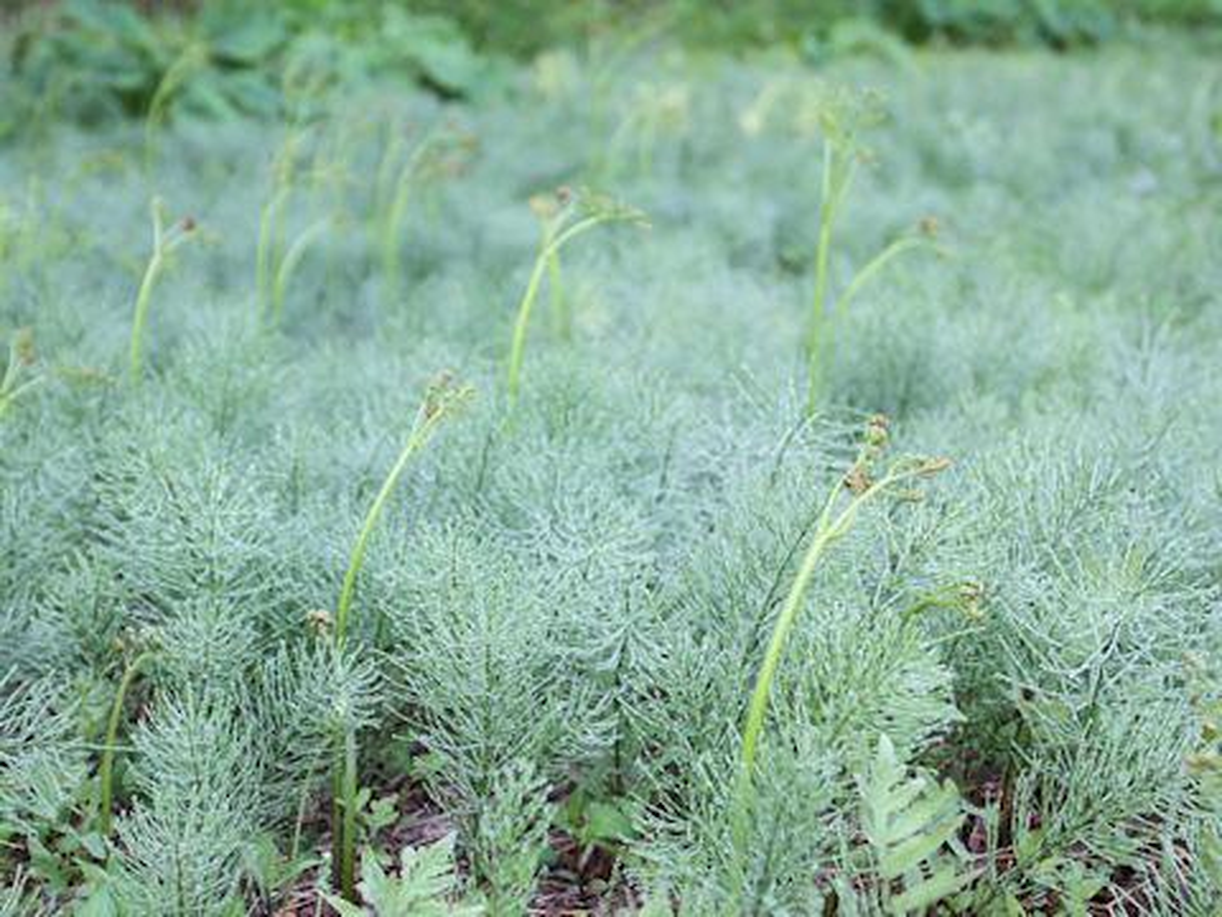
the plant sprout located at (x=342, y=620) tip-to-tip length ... 42.2 centimeters
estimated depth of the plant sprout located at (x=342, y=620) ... 130.6 centimeters
